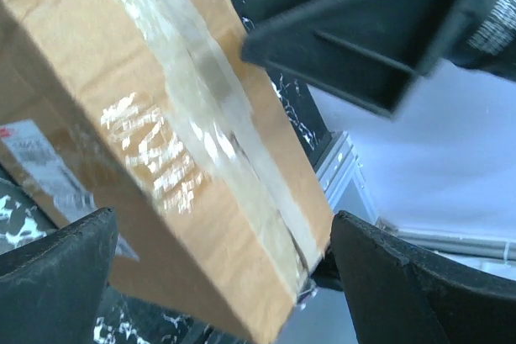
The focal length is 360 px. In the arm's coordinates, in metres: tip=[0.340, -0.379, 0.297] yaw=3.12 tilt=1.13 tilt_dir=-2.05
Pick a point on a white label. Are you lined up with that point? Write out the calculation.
White label: pixel (26, 141)
Spot straight below the gripper: (143, 212)
Gap right in the image: about -0.036 m
Gap up in the image: about 0.044 m
Image right, in the arm's axes = (cos(yaw), sin(yaw)) = (cos(3.12), sin(3.12)) = (-1.000, 0.022)
Image up, in the arm's axes = (-sin(yaw), cos(yaw)) = (-0.022, -1.000)
Move = gap right * image right + gap up * image up = -0.036 * (-1.000, 0.022) + 0.044 * (-0.022, -1.000) = (0.035, -0.045) m
New position = tip + move = (0.340, -0.379) + (0.035, -0.045) = (0.375, -0.424) m
Length of the move = sqrt(0.035^2 + (-0.045)^2) = 0.057 m
Lined up (within 0.02 m)? 0.057 >= 0.02, so no
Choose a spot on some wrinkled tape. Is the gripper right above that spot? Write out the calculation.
Wrinkled tape: pixel (204, 132)
Spot straight below the gripper: (143, 212)
Gap right in the image: about 0.029 m
Gap up in the image: about 0.045 m
Image right, in the arm's axes = (cos(yaw), sin(yaw)) = (cos(3.12), sin(3.12)) = (-1.000, 0.022)
Image up, in the arm's axes = (-sin(yaw), cos(yaw)) = (-0.022, -1.000)
Move = gap right * image right + gap up * image up = 0.029 * (-1.000, 0.022) + 0.045 * (-0.022, -1.000) = (-0.030, -0.044) m
New position = tip + move = (0.340, -0.379) + (-0.030, -0.044) = (0.310, -0.423) m
Length of the move = sqrt((-0.030)^2 + (-0.044)^2) = 0.053 m
Lined up (within 0.02 m)? 0.053 >= 0.02, so no
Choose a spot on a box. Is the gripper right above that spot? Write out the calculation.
Box: pixel (78, 60)
Spot straight below the gripper: (143, 212)
Gap right in the image: about -0.042 m
Gap up in the image: about 0.068 m
Image right, in the arm's axes = (cos(yaw), sin(yaw)) = (cos(3.12), sin(3.12)) = (-1.000, 0.022)
Image up, in the arm's axes = (-sin(yaw), cos(yaw)) = (-0.022, -1.000)
Move = gap right * image right + gap up * image up = -0.042 * (-1.000, 0.022) + 0.068 * (-0.022, -1.000) = (0.041, -0.069) m
New position = tip + move = (0.340, -0.379) + (0.041, -0.069) = (0.381, -0.448) m
Length of the move = sqrt(0.041^2 + (-0.069)^2) = 0.080 m
Lined up (within 0.02 m)? 0.080 >= 0.02, so no
